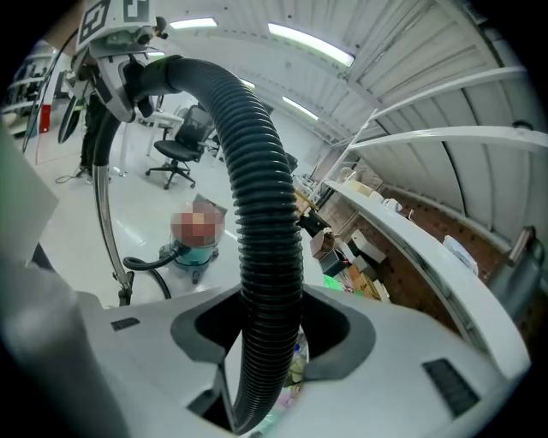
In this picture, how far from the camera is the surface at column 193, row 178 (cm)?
Its depth is about 182.4 cm.
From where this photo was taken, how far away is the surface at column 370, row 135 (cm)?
Depth: 213.1 cm.
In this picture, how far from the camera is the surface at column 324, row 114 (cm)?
Somewhere near 316.8 cm.
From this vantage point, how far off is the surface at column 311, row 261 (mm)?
Depth: 686 mm.
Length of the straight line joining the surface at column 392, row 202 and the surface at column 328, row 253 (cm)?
The distance is about 43.3 cm.
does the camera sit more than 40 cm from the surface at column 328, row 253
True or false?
True
